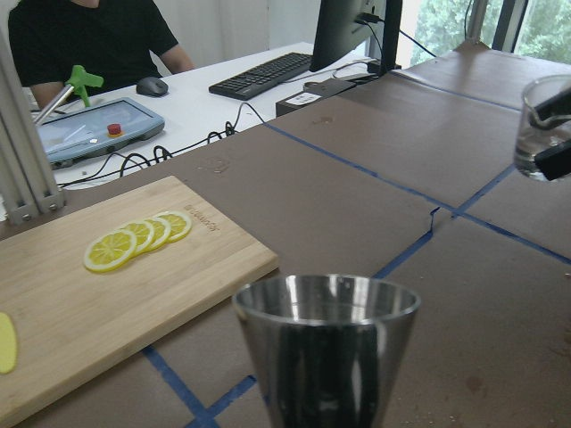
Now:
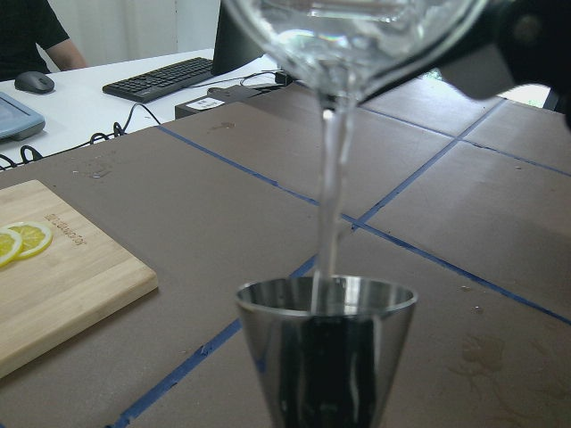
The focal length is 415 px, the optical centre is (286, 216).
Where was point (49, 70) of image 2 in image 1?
[160, 74]
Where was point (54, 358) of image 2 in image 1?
[204, 320]
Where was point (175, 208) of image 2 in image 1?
[286, 198]
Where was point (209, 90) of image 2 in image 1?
[305, 85]
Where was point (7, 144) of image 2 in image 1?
[135, 144]
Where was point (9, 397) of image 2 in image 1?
[174, 348]
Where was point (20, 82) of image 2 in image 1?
[140, 87]
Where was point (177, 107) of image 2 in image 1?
[277, 103]
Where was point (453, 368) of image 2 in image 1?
[555, 350]
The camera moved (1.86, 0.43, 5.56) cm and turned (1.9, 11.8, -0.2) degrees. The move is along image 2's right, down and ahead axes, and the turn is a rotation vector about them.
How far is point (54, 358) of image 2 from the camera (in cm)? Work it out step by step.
Same point in image 1: (204, 320)
Lens distortion: small
Corrected for the turn = (204, 320) rotated by (-1.9, -11.8, 0.2) degrees = (108, 342)
Parallax in x = 108 - 54 = 54 px
Pixels from centre = 108 - 286 = -178 px
Depth = (focal length · move right - pixels from centre · move ahead) / parallax = (415 · 1.86 - (-178) · 5.56) / 54 = (771.9 - (-989.68)) / 54 = 1761.58 / 54 = 32.6 cm
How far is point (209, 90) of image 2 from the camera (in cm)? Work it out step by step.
Same point in image 1: (305, 85)
Lens distortion: small
Corrected for the turn = (305, 85) rotated by (-1.9, -11.8, 0.2) degrees = (220, 99)
Parallax in x = 220 - 209 = 11 px
Pixels from centre = 220 - 286 = -66 px
Depth = (focal length · move right - pixels from centre · move ahead) / parallax = (415 · 1.86 - (-66) · 5.56) / 11 = (771.9 - (-366.96)) / 11 = 1138.86 / 11 = 103.5 cm
